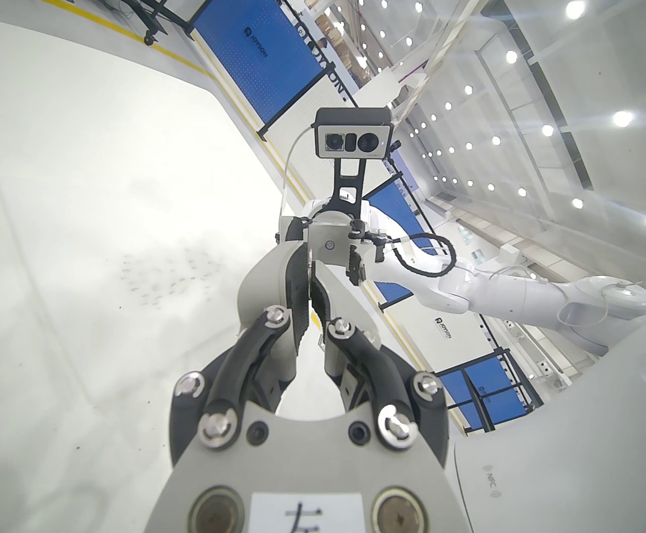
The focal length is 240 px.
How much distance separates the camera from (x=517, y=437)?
1.037 ft

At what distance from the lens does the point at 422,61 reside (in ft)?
17.347

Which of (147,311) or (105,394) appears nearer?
(105,394)

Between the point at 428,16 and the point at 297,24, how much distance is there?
4623 mm

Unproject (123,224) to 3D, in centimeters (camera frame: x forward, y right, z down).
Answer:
(25.7, -20.9, -4.6)

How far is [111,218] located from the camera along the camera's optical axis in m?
0.248

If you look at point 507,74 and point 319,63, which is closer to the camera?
point 319,63

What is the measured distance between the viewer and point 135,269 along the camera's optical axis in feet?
0.806

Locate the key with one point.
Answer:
[309,262]

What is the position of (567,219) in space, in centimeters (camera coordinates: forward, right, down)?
(487.6, 548.7, -103.6)

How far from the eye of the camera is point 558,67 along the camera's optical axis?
3.297 m

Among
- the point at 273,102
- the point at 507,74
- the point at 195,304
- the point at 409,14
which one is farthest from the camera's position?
the point at 409,14

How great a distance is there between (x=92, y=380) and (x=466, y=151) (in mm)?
8134

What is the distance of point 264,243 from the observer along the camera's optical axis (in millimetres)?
499

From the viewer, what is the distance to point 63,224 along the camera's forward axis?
20.6 cm

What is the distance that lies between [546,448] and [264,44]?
145.61 inches

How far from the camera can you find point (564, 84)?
3.372 metres

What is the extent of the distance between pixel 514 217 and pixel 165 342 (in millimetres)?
8088
